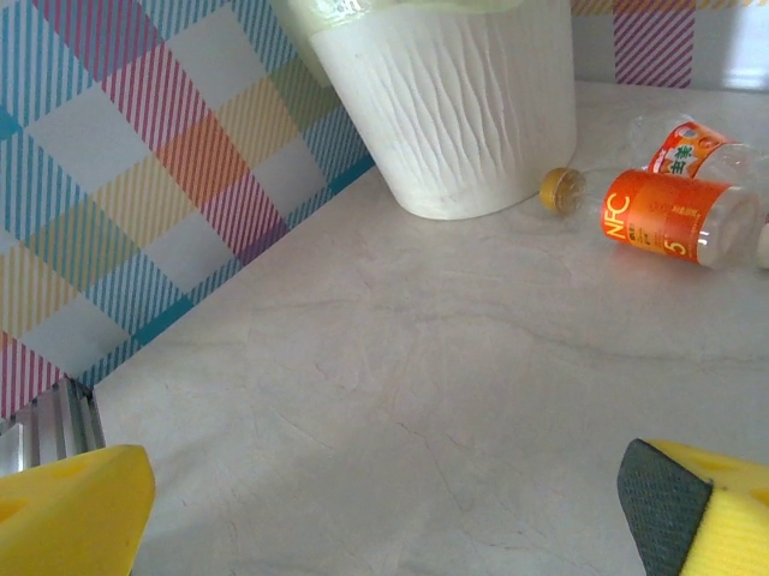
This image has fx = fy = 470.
Would moving right or moving left take the gripper away from the yellow cap @ (559, 191)? -> left
Left or right: which lateral move takes the gripper away from the orange label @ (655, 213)? -> left
The yellow cap @ (559, 191): which way does the NFC-marked orange bottle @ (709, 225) have to move to get there, right or left? -> left
Would the fingertips stop short of being level with the orange label if the gripper moved 600mm the way it points? (yes/no) -> no
